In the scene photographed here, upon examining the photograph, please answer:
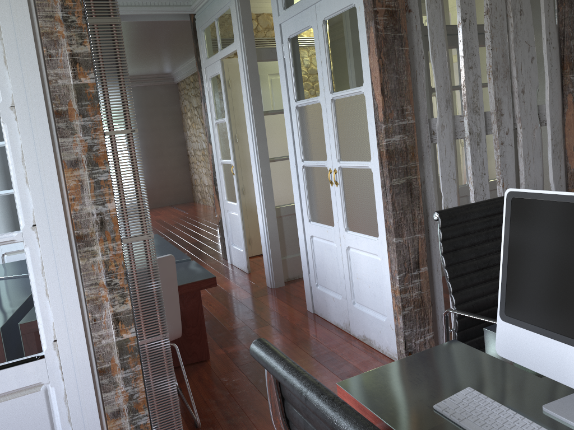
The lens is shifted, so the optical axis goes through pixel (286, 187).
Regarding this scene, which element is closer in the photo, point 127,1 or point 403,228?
point 403,228

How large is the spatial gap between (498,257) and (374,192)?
0.91 meters

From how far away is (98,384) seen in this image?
1.87m

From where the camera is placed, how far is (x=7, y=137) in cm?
170

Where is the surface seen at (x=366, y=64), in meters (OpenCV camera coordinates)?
(0.44, -0.68, 2.72)

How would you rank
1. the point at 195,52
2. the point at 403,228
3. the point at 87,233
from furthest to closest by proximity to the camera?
the point at 195,52 > the point at 403,228 > the point at 87,233

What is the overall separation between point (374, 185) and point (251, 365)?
135 cm

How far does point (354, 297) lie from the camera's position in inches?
129

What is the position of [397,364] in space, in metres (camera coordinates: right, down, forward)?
(0.31, 0.50, 1.40)

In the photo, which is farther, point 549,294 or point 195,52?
point 195,52

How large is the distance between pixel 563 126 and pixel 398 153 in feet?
3.98

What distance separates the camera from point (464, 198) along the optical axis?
4541 millimetres

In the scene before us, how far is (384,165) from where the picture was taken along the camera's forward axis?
2.26 m

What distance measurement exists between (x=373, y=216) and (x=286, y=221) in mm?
1843

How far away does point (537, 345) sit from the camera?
3.73ft

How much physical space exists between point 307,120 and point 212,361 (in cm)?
174

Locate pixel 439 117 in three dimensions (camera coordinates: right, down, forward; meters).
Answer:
(0.74, -0.34, 2.40)

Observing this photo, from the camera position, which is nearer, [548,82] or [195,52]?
[548,82]

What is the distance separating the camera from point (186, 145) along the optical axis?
11.6m

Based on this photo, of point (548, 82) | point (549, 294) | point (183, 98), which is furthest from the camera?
point (183, 98)

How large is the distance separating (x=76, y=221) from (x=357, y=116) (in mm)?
1709

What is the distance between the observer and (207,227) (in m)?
8.16

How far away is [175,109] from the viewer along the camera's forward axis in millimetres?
11534
